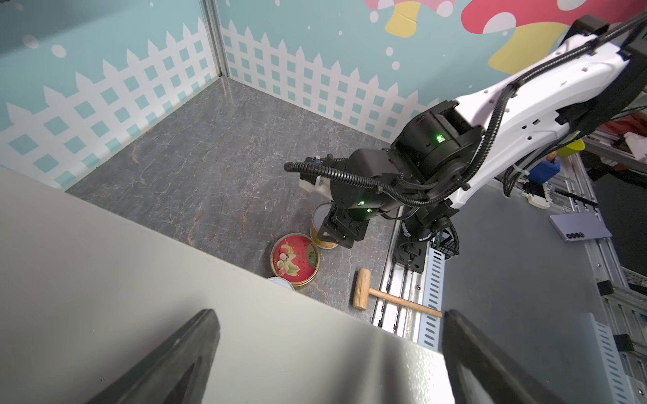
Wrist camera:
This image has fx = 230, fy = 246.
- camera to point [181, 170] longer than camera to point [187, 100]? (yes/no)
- No
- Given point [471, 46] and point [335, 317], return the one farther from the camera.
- My answer is point [471, 46].
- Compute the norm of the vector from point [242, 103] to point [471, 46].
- My estimate is 0.649 m.
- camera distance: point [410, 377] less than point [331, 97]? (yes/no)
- Yes
